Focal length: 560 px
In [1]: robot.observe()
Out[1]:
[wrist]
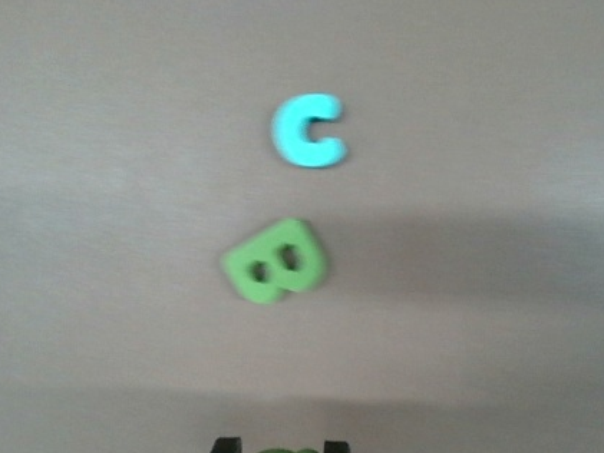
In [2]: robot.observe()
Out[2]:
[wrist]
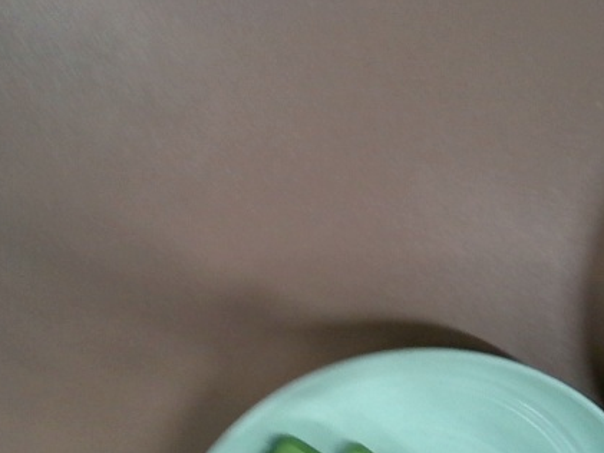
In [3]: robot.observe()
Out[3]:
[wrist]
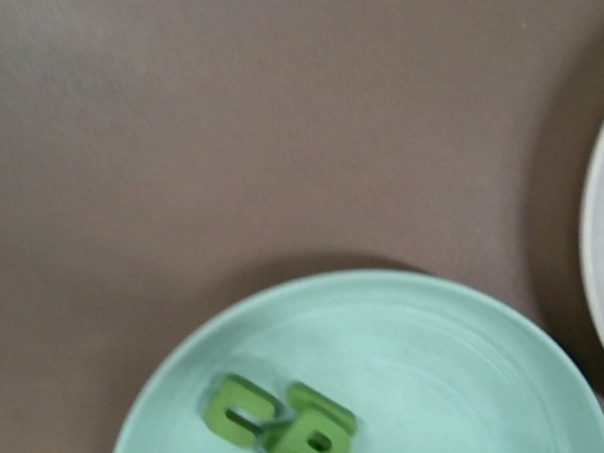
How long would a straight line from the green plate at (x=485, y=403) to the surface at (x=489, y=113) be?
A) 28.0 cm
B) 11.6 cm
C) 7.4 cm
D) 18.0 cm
B
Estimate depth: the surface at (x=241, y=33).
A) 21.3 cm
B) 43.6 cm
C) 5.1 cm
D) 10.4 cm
A
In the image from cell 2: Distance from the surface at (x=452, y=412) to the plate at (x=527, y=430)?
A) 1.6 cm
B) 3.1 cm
B
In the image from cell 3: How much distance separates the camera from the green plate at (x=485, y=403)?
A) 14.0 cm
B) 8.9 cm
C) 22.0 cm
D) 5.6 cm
C
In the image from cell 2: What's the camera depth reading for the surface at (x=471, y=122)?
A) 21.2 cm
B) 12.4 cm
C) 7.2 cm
A
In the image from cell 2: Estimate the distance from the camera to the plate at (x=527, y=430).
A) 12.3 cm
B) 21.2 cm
B
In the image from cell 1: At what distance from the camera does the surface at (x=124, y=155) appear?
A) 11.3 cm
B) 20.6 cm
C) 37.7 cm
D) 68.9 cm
B
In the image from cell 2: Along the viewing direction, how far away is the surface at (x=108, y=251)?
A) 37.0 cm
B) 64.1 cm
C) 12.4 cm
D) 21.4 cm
D
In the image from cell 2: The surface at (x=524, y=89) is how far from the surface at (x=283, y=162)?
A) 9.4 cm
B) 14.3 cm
A
